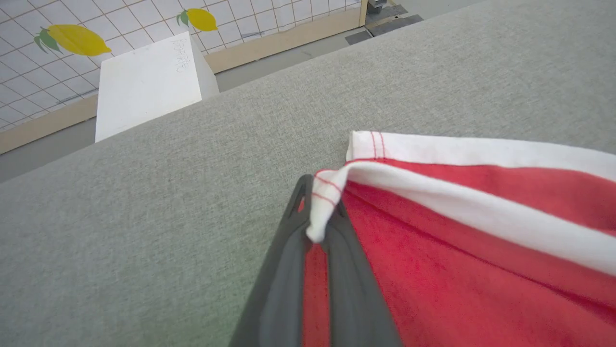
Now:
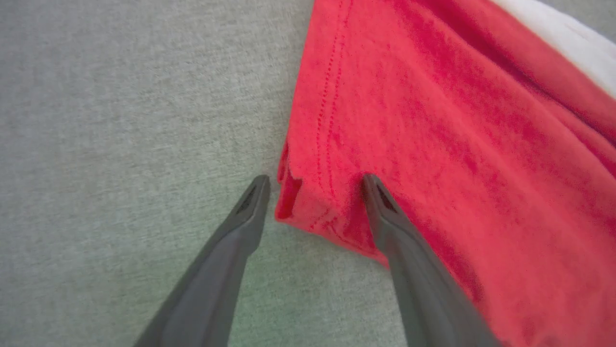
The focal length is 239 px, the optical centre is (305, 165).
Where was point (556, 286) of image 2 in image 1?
out of view
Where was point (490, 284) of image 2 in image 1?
out of view
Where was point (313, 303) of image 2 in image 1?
out of view
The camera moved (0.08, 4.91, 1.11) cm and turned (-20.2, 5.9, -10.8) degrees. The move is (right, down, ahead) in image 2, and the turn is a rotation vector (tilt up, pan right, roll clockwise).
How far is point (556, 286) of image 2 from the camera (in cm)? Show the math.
Same point in image 1: out of view, so can't triangulate
Depth ≈ 11.0 cm
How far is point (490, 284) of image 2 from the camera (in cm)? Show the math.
Same point in image 1: out of view, so can't triangulate
Depth ≈ 10.7 cm
